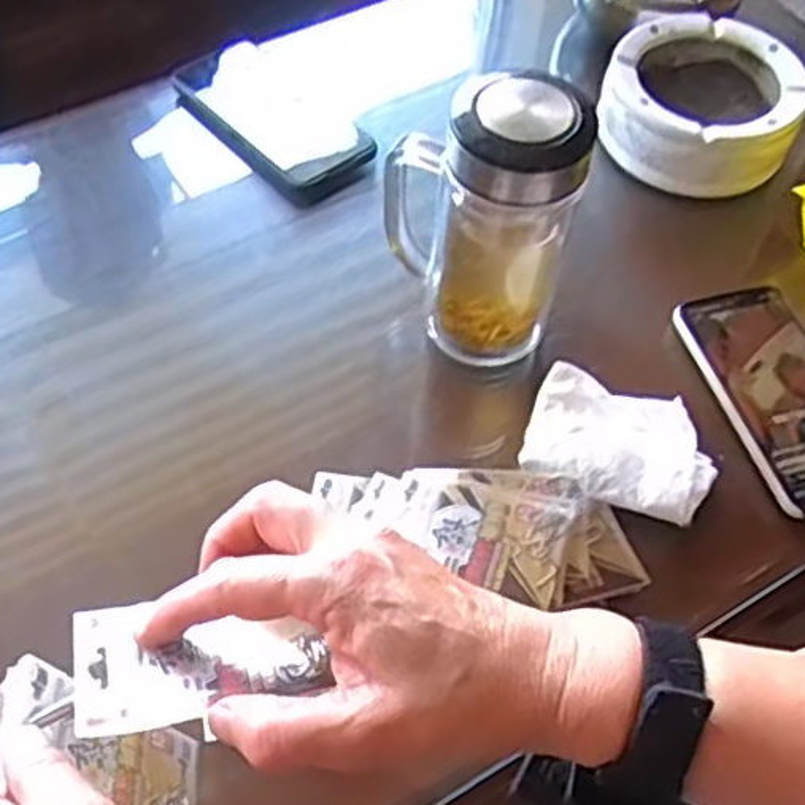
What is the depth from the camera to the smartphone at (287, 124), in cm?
69.2
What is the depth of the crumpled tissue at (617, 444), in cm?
54.2
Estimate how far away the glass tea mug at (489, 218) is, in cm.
53.8
